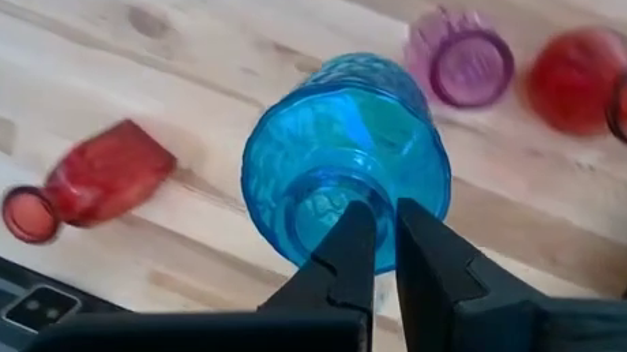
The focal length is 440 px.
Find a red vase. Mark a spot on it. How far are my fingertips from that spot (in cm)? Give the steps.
Where the fingertips would meet: at (384, 219), depth ≈ 10.9 cm
Red vase: at (112, 171), depth ≈ 29.5 cm
Forward = object depth − fingertip depth = 29.5 − 10.9 = 18.6 cm
Right of the fingertips ≈ -16.4 cm
Down from the fingertips ≈ -0.1 cm
Total distance = √(forward² + right² + down²) = √(18.6² + (-16.4)² + (-0.1)²) = 24.8 cm
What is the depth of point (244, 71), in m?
0.326
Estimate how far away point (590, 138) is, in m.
0.305
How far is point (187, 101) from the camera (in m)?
0.338
